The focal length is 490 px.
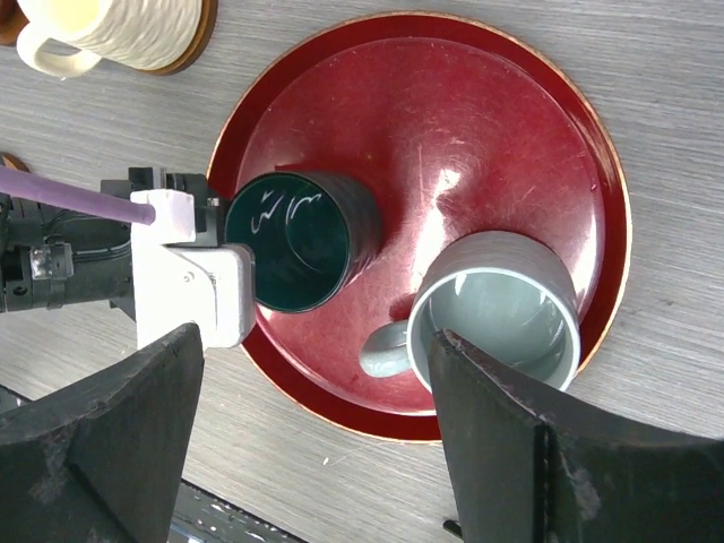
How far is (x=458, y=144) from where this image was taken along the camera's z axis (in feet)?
1.114

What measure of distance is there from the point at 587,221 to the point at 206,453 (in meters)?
0.399

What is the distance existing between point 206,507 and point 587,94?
50.0 cm

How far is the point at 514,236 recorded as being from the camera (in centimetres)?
32.0

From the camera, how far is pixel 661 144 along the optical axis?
0.307m

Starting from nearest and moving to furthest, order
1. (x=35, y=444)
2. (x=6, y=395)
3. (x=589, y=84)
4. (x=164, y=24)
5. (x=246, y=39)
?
(x=35, y=444) → (x=589, y=84) → (x=164, y=24) → (x=246, y=39) → (x=6, y=395)

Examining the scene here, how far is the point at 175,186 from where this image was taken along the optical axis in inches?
9.11

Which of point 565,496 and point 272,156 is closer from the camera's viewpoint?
point 565,496

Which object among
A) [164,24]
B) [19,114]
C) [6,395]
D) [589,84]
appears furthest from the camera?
[6,395]

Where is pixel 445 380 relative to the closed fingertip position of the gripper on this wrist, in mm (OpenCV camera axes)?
(36, 9, -18)

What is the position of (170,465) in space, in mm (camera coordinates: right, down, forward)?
(-46, 47, 114)

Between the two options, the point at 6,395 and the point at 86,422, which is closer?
the point at 86,422

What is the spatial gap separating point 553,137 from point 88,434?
317 millimetres

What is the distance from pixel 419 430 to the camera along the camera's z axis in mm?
380

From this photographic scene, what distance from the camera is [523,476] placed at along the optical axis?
0.267ft

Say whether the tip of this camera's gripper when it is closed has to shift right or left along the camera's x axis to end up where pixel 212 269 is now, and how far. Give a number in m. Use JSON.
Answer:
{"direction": "left", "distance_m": 0.044}

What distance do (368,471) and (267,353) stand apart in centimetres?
13.5

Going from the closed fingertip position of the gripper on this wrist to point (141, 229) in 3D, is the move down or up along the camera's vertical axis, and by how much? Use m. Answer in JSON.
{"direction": "up", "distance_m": 0.036}

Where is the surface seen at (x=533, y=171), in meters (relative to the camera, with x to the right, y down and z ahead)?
(0.111, -0.065, 0.329)

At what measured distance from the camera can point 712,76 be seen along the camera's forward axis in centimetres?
29.3

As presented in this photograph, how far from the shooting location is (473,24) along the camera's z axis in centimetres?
30.1

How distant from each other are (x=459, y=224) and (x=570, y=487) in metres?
0.294

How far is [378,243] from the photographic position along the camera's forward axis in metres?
0.358

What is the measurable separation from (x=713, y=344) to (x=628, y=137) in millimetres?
141

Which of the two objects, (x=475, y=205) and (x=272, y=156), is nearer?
(x=475, y=205)

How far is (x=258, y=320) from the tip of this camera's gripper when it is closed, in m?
0.282

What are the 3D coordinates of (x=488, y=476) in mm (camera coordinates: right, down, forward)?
(25, 41, 98)
